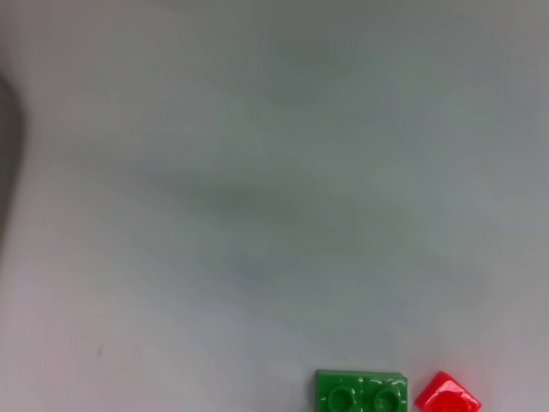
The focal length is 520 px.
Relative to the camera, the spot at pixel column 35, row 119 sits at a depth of 206 mm.
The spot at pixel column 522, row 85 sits 205 mm from the camera.
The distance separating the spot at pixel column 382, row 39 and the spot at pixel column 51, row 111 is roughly 133 mm.
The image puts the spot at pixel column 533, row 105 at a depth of 204 mm.
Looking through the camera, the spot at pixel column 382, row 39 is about 208 mm away.
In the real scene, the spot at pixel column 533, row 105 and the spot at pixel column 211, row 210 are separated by 131 mm, point to point.
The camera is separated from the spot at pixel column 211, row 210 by 200 mm.
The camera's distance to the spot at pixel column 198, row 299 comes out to 196 mm.
